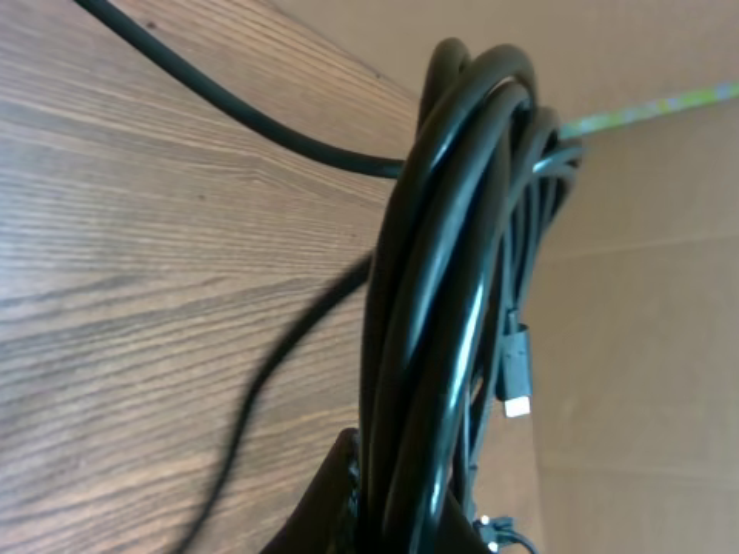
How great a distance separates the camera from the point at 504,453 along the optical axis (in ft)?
2.568

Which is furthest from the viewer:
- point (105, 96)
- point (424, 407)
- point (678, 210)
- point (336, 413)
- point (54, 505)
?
point (678, 210)

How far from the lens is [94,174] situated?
30.8cm

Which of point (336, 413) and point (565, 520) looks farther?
point (565, 520)

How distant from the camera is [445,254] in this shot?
0.066 metres

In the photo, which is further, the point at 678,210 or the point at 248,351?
the point at 678,210

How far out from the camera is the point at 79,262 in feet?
0.964

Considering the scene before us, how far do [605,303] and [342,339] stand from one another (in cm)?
56.2

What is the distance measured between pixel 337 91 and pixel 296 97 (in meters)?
0.073

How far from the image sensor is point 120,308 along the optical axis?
0.311 metres

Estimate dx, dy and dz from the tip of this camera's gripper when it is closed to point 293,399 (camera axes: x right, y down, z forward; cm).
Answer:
(-6.6, 6.9, 32.6)

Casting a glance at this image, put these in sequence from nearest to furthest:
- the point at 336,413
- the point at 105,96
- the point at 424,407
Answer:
the point at 424,407
the point at 105,96
the point at 336,413

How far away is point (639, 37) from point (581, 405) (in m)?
0.590

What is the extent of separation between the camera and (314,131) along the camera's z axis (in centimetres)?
49.1

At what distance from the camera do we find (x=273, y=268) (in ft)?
1.385

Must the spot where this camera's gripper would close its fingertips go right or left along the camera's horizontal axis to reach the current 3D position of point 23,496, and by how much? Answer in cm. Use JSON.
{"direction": "left", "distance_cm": 17.7}

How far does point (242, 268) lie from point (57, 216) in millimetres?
135

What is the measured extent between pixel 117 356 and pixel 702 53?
768mm

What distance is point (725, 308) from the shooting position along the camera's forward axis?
2.458 feet

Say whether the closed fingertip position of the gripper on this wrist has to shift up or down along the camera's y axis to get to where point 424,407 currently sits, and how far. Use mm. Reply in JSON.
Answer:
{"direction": "up", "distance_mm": 17}

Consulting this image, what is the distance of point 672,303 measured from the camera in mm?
789

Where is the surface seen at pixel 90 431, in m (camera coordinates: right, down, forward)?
(-0.158, 0.088, 0.286)

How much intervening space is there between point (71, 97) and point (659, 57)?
2.252ft

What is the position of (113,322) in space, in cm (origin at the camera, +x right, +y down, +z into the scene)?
(-15.4, 2.7, 30.5)

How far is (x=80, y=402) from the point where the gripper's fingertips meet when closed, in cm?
25.4

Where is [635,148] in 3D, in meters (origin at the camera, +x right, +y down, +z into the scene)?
(0.448, -0.216, 0.823)

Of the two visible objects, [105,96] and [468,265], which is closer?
[468,265]
